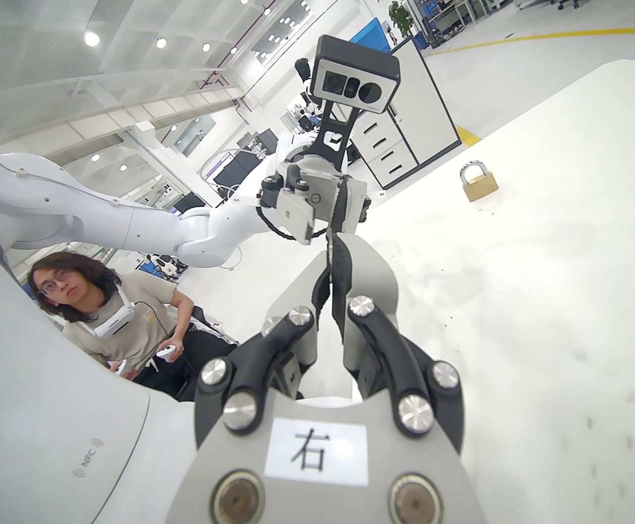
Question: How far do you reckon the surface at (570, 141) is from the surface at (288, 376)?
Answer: 49 cm

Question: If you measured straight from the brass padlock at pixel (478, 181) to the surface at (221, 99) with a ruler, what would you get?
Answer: 654 cm

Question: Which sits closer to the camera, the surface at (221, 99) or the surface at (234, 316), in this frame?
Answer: the surface at (234, 316)

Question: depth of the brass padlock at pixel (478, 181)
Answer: 36 cm

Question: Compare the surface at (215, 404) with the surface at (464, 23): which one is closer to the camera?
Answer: the surface at (215, 404)

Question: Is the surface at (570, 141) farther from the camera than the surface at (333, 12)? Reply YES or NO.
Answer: NO

